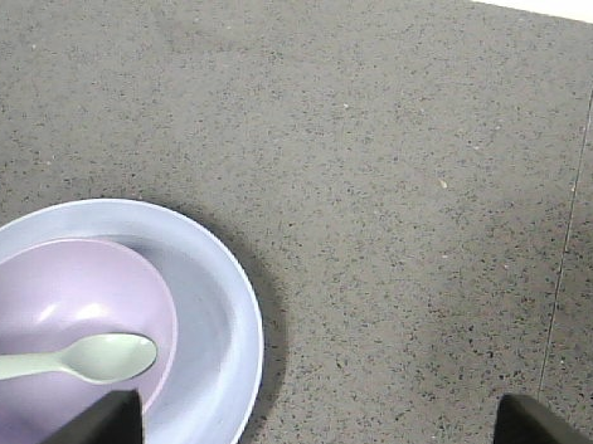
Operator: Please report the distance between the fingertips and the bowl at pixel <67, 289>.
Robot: 340 mm, roughly.
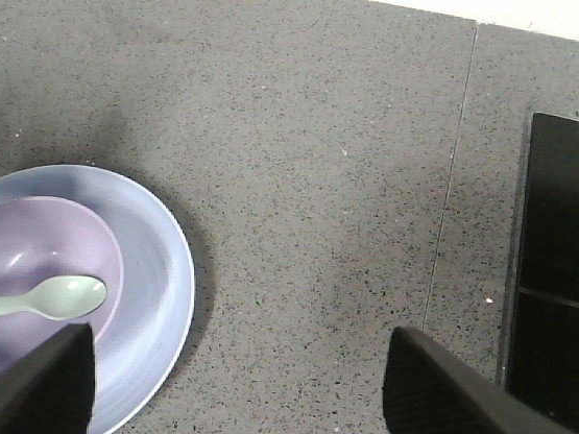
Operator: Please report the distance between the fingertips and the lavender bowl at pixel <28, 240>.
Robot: 340 mm, roughly.
